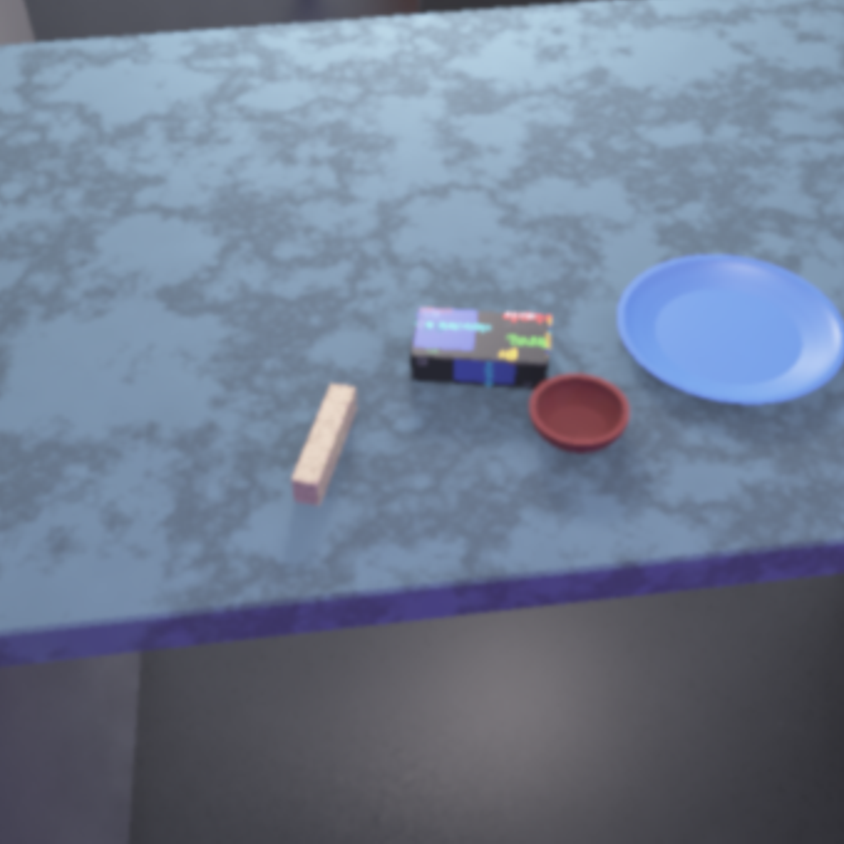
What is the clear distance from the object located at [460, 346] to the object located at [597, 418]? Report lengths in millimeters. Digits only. 7
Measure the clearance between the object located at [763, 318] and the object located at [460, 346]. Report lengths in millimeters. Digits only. 41
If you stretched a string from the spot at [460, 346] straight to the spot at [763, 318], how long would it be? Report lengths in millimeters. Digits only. 191
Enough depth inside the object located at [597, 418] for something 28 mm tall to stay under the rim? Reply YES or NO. NO
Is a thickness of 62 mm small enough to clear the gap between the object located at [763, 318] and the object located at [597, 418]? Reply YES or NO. NO
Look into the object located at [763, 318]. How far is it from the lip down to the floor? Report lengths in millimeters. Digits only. 8
